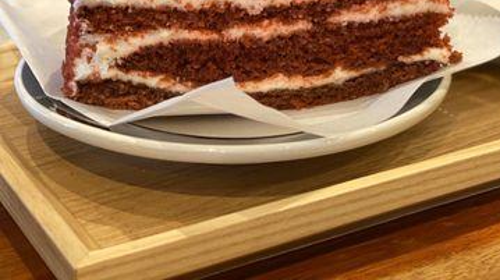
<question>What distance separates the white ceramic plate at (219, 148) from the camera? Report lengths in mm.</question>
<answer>449 mm</answer>
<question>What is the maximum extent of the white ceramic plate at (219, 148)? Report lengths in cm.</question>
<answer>12.9 cm</answer>
